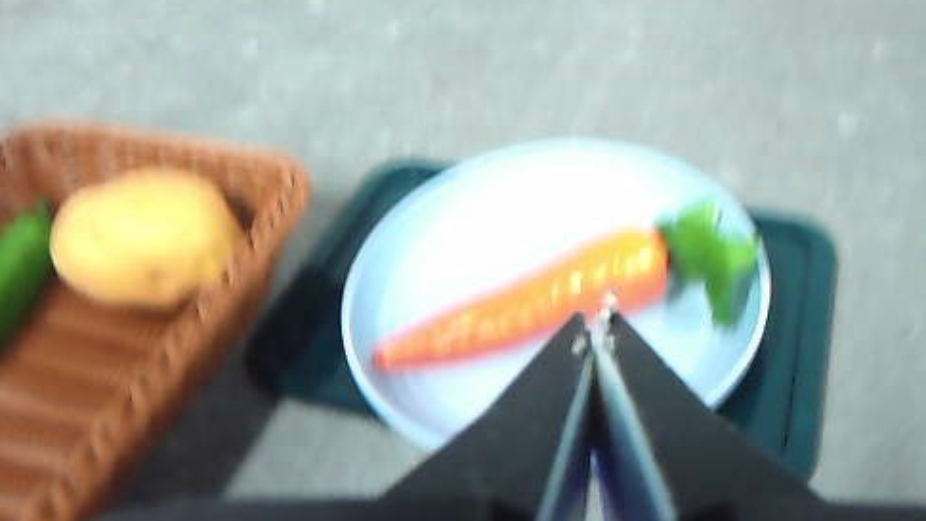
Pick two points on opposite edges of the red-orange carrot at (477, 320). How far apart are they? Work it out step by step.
Physical size ≈ 13.8 cm
Edge pixels: (374, 355), (667, 257)
Apparent size = √((667 − 374)² + (355 − 257)²) = 309 px
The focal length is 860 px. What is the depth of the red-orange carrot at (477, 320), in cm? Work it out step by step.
Distance = focal length × physical size / apparent size = 860 × 13.8 / 309 = 38.4 cm
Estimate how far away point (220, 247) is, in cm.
40.0
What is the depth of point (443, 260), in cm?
43.7
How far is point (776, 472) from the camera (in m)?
0.085
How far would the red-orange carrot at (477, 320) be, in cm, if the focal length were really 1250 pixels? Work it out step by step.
Distance = focal length × physical size / apparent size = 1250 × 13.8 / 309 = 55.8 cm
